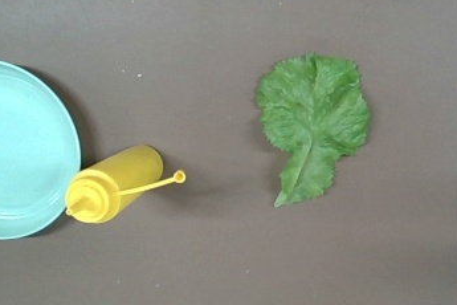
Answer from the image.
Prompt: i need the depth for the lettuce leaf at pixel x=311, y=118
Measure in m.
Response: 0.540 meters

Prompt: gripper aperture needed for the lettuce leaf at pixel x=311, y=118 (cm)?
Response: 11.2 centimeters

